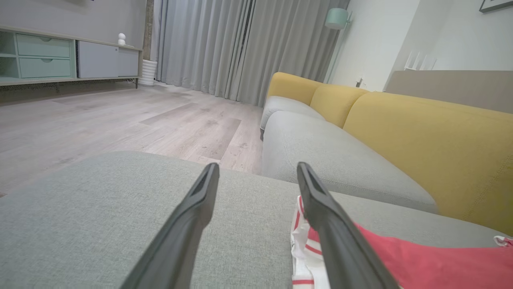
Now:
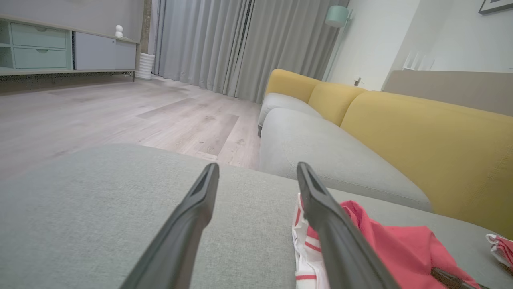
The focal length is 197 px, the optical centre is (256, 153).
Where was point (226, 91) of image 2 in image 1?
[228, 95]
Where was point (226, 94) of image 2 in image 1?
[228, 98]
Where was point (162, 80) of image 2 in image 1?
[164, 86]
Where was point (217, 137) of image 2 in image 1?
[220, 142]
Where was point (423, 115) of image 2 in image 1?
[426, 116]
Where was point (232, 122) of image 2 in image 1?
[234, 126]
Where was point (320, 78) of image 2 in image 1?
[322, 81]
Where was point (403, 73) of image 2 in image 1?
[405, 73]
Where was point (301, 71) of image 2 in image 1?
[302, 74]
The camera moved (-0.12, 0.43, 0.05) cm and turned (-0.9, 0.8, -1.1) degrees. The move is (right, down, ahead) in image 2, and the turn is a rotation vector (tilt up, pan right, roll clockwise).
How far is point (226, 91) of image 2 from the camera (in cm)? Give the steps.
Match in image 1: (228, 95)
Lens distortion: small
Without the rotation = (228, 95) rotated by (0.9, -0.8, 1.1) degrees = (226, 91)
Disparity in x = 226 - 226 = 0 px, too small to triangulate
Depth by eye ≈ 359.6 cm
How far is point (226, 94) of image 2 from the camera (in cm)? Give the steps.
Match in image 1: (228, 98)
Lens distortion: small
Without the rotation = (228, 98) rotated by (0.9, -0.8, 1.1) degrees = (226, 94)
Disparity in x = 226 - 226 = 0 px, too small to triangulate
Depth by eye ≈ 359.9 cm
